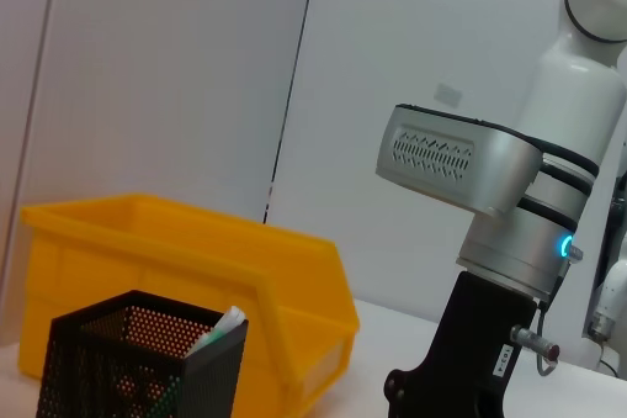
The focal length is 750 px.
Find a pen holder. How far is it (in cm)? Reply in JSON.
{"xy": [137, 376], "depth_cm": 34.3}
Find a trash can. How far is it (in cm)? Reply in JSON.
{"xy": [186, 260], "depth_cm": 47.9}
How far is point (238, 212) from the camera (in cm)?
87.1
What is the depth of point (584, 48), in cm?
47.1
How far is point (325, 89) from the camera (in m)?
0.912
